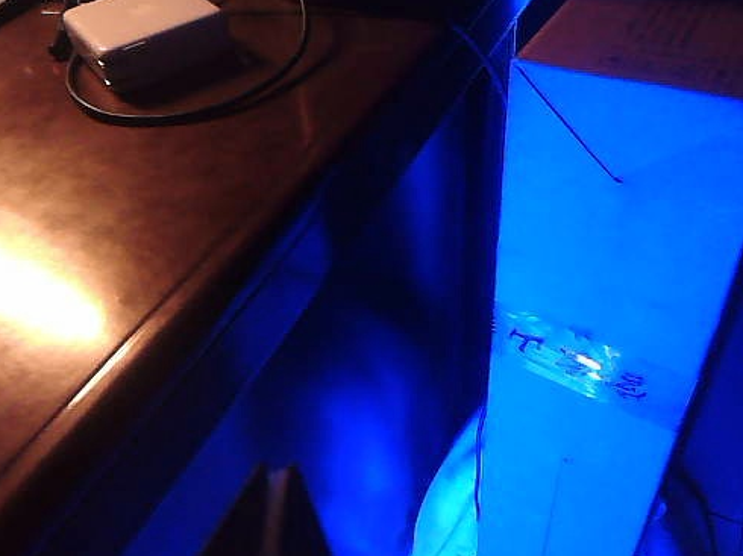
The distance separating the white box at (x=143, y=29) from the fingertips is 353 mm.
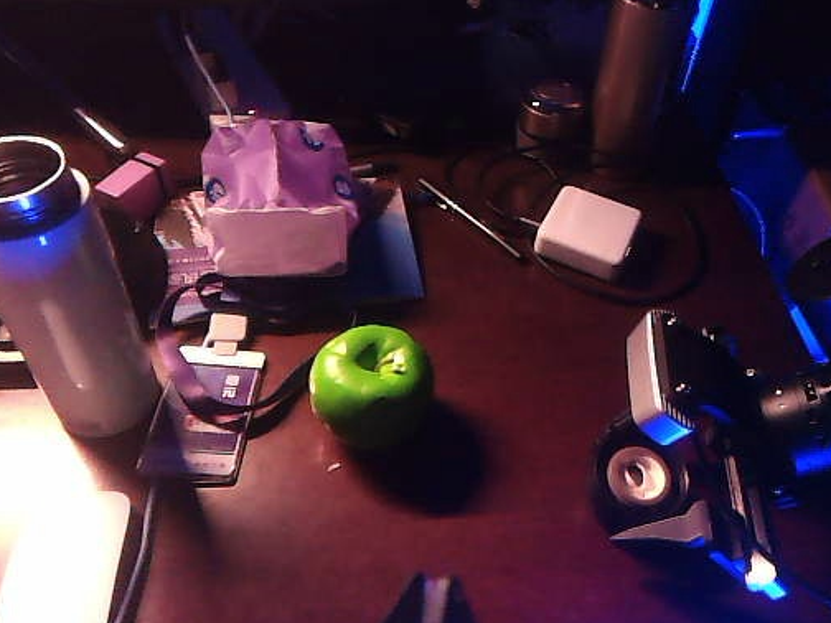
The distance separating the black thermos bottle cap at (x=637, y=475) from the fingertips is 395 mm.
